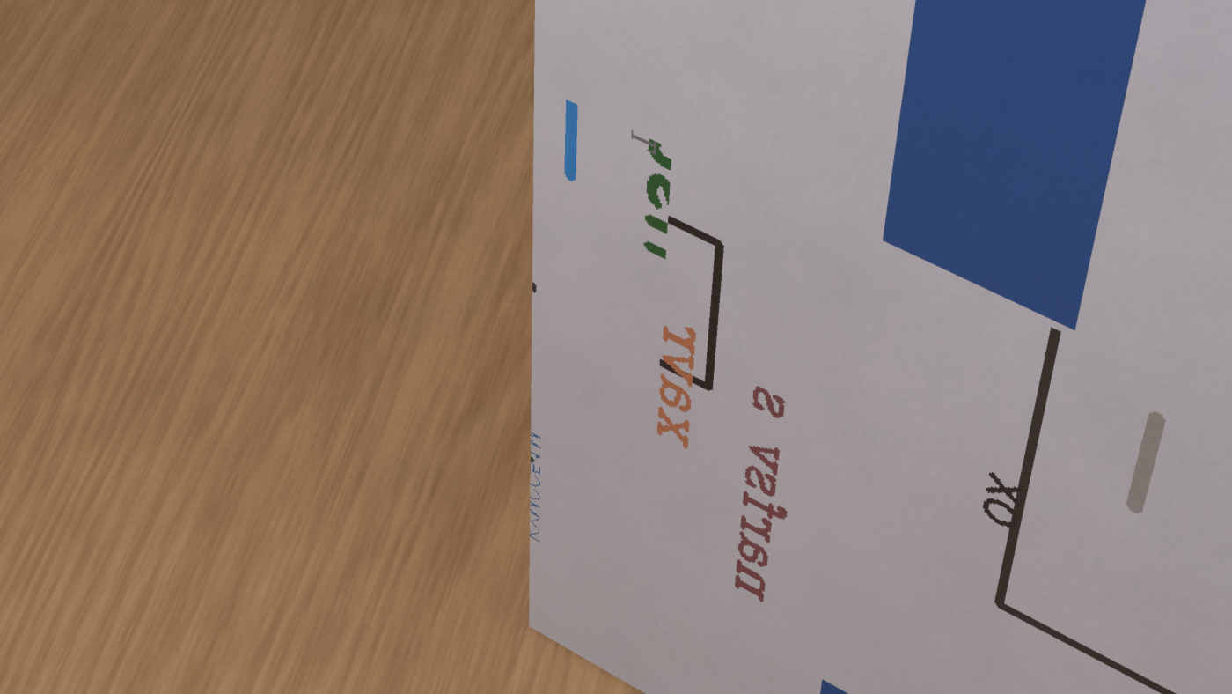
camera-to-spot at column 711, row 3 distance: 33.2 centimetres
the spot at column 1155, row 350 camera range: 31.9 centimetres
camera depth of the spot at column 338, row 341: 50.0 centimetres
